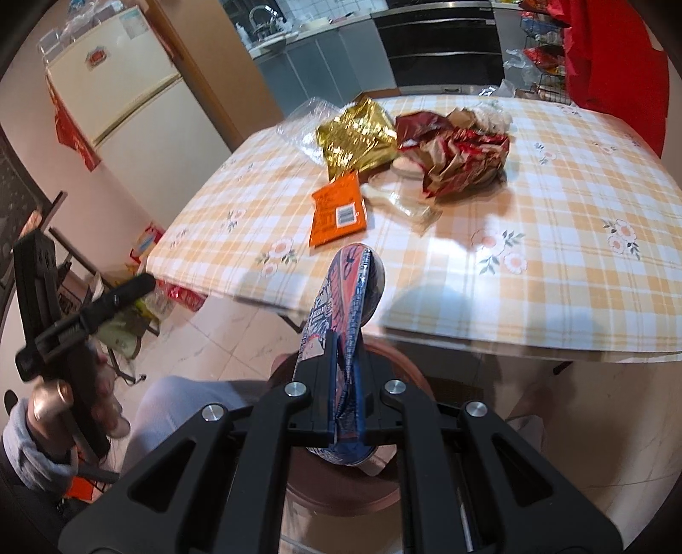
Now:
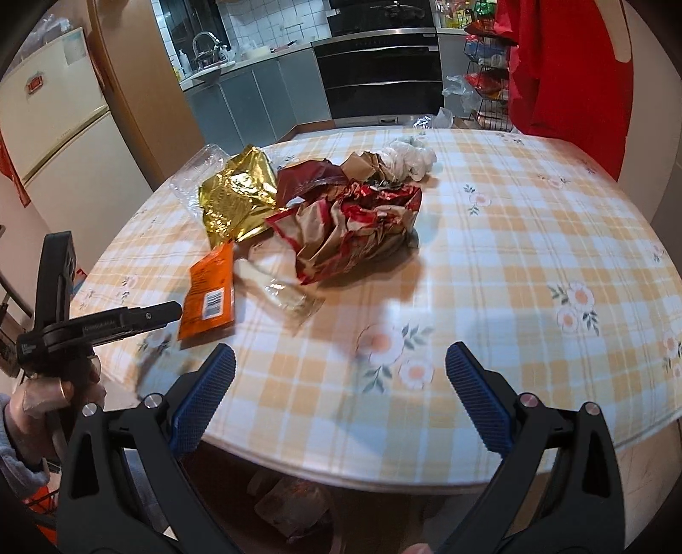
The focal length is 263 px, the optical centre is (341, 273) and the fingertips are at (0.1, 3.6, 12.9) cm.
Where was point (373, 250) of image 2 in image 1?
[480, 175]
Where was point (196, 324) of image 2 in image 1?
[328, 232]
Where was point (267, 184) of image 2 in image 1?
[386, 127]
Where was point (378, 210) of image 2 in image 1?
[482, 147]
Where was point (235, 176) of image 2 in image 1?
[356, 120]
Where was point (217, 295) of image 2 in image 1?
[349, 209]
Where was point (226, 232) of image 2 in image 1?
[348, 164]
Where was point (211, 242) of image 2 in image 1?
[331, 173]
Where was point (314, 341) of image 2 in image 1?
[438, 240]
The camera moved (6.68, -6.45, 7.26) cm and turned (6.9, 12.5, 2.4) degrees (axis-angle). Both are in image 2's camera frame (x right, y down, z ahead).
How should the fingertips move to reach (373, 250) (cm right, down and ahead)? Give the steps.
In image 1: (480, 175)
Lens distortion: too large to triangulate
Depth ≈ 23.2 cm
Right of the camera = (x − centre x) × depth / focal length = (373 − 341) × 23.2 / 263 = 2.8 cm
Down from the camera = (y − centre y) × depth / focal length = (250 − 273) × 23.2 / 263 = -2.0 cm
From the fingertips = (right, down, depth) − fingertips = (2.8, -2.0, 23.2) − (0.1, 3.6, 12.9) = (2.7, -5.6, 10.3) cm
Would the fingertips close on that exact spot? no
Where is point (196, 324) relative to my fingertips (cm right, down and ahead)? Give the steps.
In image 1: (328, 232)
Lens distortion: too large to triangulate
Depth ≈ 24.3 cm
Right of the camera ≈ -15.3 cm
Down from the camera ≈ 5.4 cm
From the fingertips = (right, down, depth) − fingertips = (-15.3, 5.4, 24.3) − (0.1, 3.6, 12.9) = (-15.4, 1.8, 11.4) cm
Would the fingertips close on that exact spot? no
